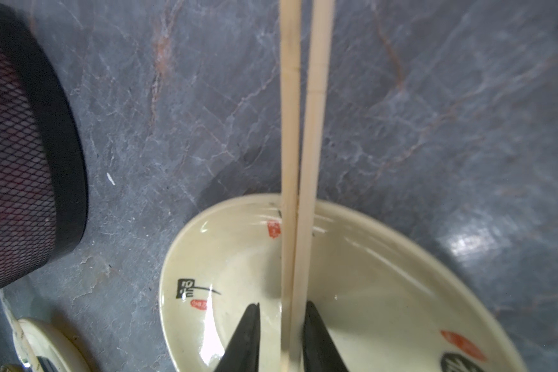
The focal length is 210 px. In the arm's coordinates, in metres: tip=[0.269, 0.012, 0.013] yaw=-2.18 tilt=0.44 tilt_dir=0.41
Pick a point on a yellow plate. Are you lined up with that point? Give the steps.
Yellow plate: at (411, 326)
Spot straight below the gripper: (286, 303)
Error right in the image ≈ 0.048 m
Error up in the image ≈ 0.009 m (measured parallel to the ground, though from here the point appears below the landing spot)
Image right, in the arm's axes = (cos(yaw), sin(yaw)) = (cos(-2.18), sin(-2.18)) = (-0.572, -0.820)
Image up, in the arm's axes = (-sin(yaw), cos(yaw)) = (0.820, -0.572)
Move = error right × image right + error up × image up = 0.048 × (-0.572, -0.820) + 0.009 × (0.820, -0.572) = (-0.020, -0.045) m
Goal = tip + move = (0.269, 0.012) + (-0.020, -0.045) = (0.249, -0.033) m
Distance to move = √((-0.020)² + (-0.045)²) = 0.049 m
Lined up (within 0.02 m)? 0.049 ≥ 0.02, so no
